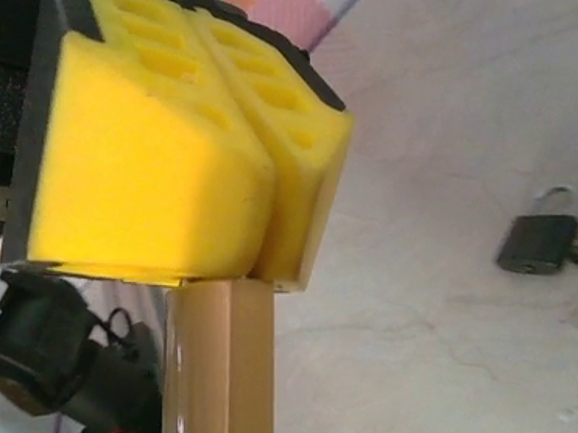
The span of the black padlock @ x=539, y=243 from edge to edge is 1.2in.
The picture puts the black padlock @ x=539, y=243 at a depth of 11.5in.
